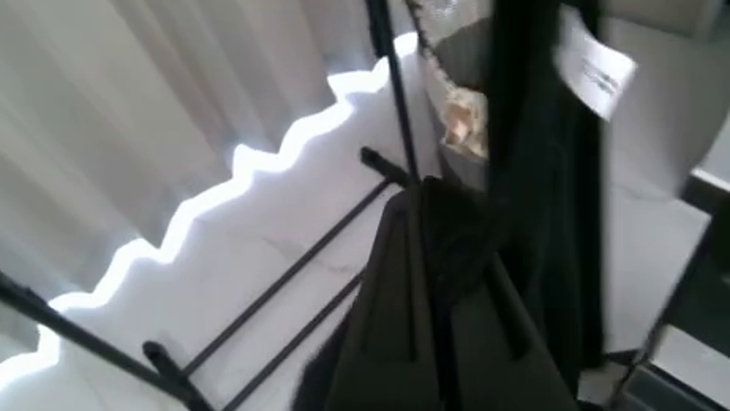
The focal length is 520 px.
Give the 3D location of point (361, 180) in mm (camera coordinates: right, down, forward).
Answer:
(-8, -64, 1384)

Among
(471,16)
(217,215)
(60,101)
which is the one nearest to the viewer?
(60,101)

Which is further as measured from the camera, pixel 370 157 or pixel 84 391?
pixel 370 157

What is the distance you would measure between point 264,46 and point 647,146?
1.000m

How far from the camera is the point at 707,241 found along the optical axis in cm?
57.8

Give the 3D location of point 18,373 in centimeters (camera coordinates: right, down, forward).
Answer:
(-80.4, 39.2, 119.8)

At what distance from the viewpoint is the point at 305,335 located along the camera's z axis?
115.4 cm

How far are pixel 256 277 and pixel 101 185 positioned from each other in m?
0.405

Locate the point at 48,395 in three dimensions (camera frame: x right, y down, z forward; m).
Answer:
(-0.714, 0.431, 1.162)

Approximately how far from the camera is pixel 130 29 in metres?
1.055

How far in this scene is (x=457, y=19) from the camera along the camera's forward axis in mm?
1183

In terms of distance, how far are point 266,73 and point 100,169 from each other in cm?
46.4

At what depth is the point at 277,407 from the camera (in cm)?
107.2

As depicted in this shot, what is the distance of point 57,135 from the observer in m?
1.056

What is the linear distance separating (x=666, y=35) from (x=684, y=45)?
0.211 feet

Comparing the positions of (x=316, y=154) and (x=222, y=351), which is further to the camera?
(x=316, y=154)

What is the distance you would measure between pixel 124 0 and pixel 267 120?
0.456 meters

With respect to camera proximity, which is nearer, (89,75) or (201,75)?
(89,75)

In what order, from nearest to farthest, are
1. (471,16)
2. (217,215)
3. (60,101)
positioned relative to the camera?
(60,101) → (471,16) → (217,215)

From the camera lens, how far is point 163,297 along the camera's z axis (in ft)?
4.154

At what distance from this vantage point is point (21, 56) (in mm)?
959

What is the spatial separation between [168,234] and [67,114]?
390 millimetres

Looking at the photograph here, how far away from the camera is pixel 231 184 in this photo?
1.415 m
